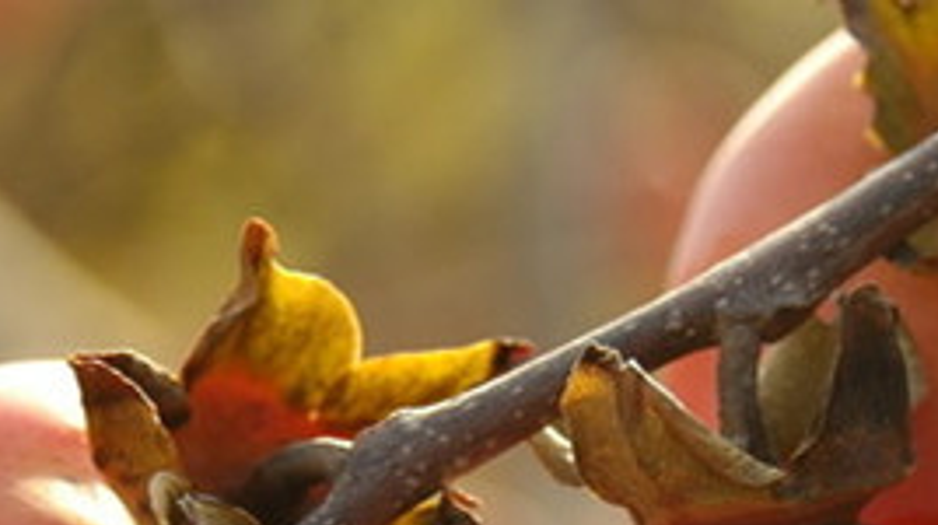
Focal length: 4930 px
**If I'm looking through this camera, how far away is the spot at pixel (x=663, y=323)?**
I'd say 418 mm.

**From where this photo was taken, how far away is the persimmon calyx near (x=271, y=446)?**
I'd say 437 mm.

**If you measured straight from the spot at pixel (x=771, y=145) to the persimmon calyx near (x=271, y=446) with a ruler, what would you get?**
Around 58 mm, point to point.

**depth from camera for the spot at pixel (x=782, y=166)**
It's about 459 mm away.

